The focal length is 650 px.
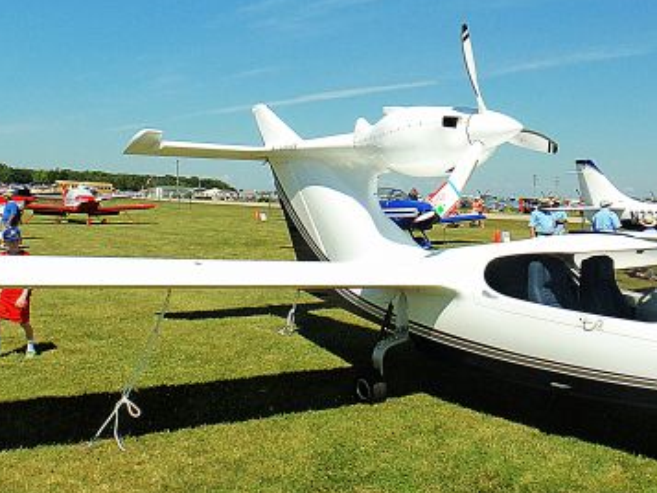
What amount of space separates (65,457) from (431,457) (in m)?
3.53

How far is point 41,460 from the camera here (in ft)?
20.3

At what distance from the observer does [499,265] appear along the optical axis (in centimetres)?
746

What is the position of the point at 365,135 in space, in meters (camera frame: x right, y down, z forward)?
(0.55, -1.62, 9.69)

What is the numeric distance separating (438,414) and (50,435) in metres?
4.27

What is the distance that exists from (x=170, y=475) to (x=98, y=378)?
11.4ft

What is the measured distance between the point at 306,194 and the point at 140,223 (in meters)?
34.8

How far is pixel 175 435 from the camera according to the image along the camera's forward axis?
6887 millimetres

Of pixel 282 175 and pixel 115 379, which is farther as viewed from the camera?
pixel 282 175

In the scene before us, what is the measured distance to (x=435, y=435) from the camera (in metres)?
6.94

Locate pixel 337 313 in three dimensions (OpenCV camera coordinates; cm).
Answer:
(21, 146, 1403)

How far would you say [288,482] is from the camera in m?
5.71

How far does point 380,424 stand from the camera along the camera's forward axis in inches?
288

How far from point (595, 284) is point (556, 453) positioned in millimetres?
1773

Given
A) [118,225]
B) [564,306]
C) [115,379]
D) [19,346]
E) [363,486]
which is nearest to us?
[363,486]

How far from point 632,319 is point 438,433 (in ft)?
7.63

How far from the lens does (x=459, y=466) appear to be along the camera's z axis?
6.06 m

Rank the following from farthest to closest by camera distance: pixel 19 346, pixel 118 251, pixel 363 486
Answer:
pixel 118 251 → pixel 19 346 → pixel 363 486

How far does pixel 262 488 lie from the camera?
559cm

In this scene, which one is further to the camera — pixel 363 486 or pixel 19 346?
pixel 19 346

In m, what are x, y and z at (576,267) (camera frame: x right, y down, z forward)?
(2.68, 0.23, 6.94)

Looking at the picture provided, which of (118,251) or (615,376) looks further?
(118,251)

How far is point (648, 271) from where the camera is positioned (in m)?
6.54
